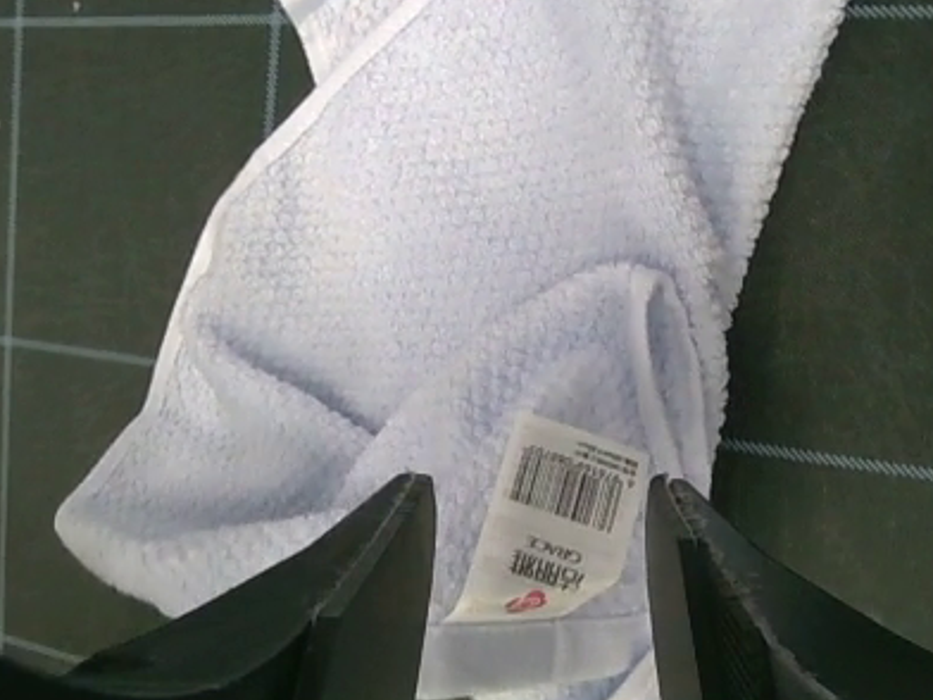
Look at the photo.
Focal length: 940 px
In terms of distance to the camera, which is greater: the towel or the printed label?
towel
Would the printed label go between two walls 1.3cm apart? Answer yes or no.
No
